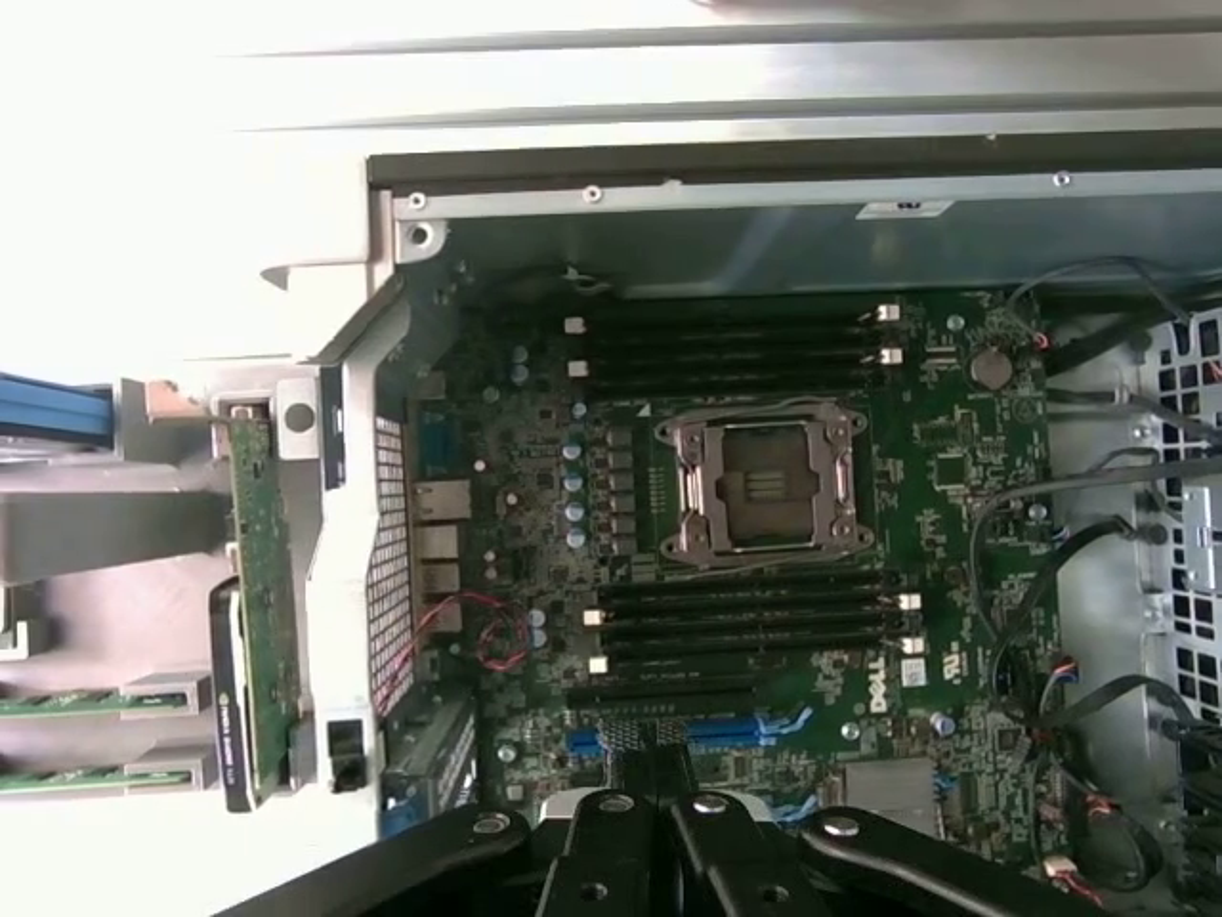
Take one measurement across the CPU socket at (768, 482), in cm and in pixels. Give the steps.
Actual size ≈ 8.2 cm
Opposite edges: (681, 487), (853, 479)
Apparent size = √((853 - 681)² + (487 - 479)²) = 172 px
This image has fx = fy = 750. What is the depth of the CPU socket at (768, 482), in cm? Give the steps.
Depth = focal length × actual size / apparent size = 750 × 8.2 / 172 = 35.8 cm
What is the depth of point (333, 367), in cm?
22.5
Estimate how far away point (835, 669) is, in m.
0.360
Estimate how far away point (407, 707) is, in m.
0.301
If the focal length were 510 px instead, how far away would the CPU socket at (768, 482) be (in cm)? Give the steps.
Depth = focal length × actual size / apparent size = 510 × 8.2 / 172 = 24.3 cm
